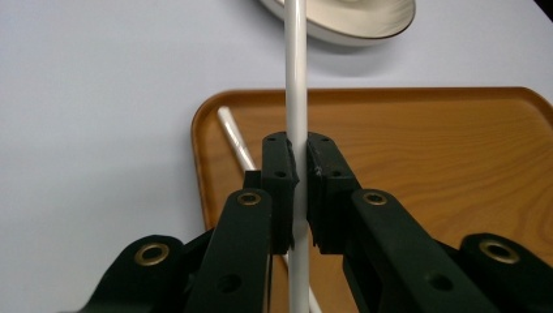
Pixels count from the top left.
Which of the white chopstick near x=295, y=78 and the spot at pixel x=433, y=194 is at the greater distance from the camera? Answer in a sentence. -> The more distant is the spot at pixel x=433, y=194.
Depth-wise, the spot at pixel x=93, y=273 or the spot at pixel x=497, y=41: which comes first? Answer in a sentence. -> It looks like the spot at pixel x=93, y=273 is nearer.
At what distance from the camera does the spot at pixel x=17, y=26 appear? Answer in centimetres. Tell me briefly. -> Depth: 17.0 cm.
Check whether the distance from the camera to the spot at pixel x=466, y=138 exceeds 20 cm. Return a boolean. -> true
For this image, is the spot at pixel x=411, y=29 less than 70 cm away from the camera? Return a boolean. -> true
